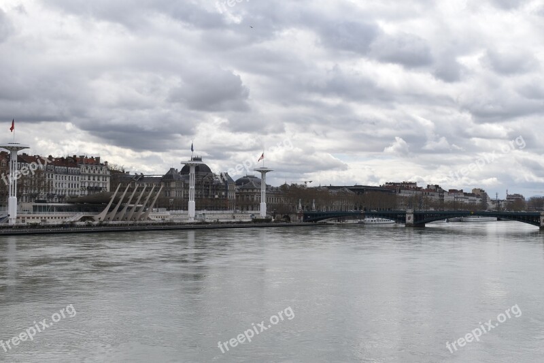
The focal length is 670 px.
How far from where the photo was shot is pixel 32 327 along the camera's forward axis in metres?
16.7

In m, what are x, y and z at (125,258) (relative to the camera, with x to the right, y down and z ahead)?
(-7.45, 3.91, 34.22)

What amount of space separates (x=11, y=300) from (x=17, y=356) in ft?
23.2

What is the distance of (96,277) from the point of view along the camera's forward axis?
26109 mm

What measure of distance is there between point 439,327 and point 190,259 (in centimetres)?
1904

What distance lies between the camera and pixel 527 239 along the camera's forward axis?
55625 mm

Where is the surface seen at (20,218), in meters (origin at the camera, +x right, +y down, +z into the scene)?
(-23.95, 3.49, 63.94)

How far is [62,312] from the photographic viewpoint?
61.2 feet

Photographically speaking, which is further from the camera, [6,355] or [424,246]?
[424,246]

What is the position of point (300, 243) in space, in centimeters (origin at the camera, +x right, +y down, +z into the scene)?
(206, 451, 4903)

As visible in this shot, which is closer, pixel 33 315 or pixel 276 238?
pixel 33 315

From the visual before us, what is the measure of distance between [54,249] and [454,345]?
28822mm

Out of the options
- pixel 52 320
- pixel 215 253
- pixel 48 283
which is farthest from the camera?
pixel 215 253

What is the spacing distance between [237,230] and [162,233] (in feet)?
37.8

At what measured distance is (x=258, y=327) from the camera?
17.0m

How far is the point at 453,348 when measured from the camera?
49.4ft

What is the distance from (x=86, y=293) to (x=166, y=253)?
51.5 ft

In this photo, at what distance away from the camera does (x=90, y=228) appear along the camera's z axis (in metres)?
59.4

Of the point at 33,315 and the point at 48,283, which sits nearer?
the point at 33,315

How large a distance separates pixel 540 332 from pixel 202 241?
3517 centimetres

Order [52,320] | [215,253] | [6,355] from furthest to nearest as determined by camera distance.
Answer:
[215,253] > [52,320] > [6,355]

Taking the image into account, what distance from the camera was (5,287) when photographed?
2327cm

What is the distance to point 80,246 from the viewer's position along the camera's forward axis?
41.5 meters
